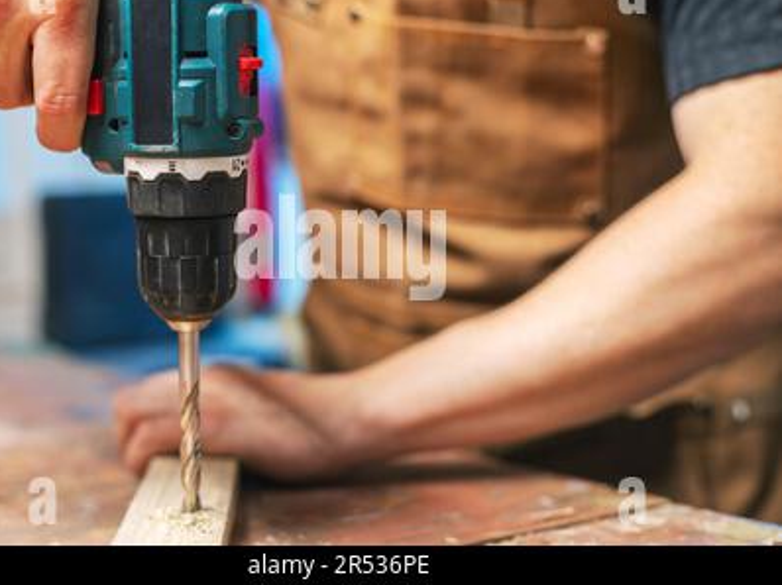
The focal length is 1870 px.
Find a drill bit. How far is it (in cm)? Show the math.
Pixel: (189, 415)
Edges: (187, 324), (191, 511)
Span in the image = √((191 − 187)² + (511 − 324)²) = 187 px
Actual span ≈ 8.7 cm
Distance = focal length × actual span / span in the image = 1870 × 8.7 / 187 = 87.0 cm
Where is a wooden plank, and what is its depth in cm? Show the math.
Pixel: (167, 499)
Edges: (112, 540), (236, 487)
Span in the image = √((236 − 112)² + (540 − 487)²) = 135 px
Actual span ≈ 6.4 cm
Distance = focal length × actual span / span in the image = 1870 × 6.4 / 135 = 88.7 cm
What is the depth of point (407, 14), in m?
1.068
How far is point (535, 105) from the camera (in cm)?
105.3
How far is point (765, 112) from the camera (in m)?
0.893
